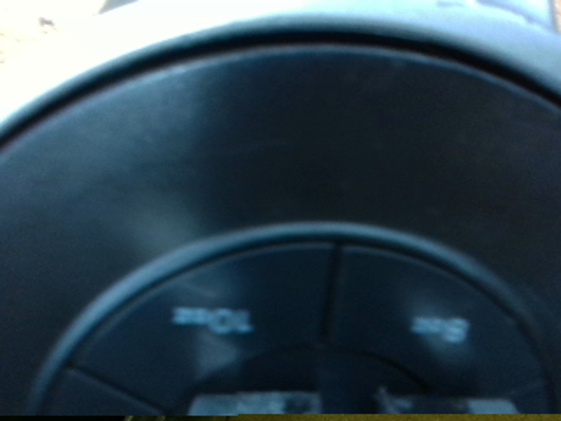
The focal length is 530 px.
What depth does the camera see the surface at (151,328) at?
It's 6.1 cm away.
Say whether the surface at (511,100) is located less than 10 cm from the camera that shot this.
Yes
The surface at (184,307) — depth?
The surface at (184,307) sits about 6.0 cm away.
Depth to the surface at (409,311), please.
6.2 cm.
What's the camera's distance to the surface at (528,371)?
The camera is 6.7 cm from the surface at (528,371).
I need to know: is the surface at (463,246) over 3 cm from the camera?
Yes
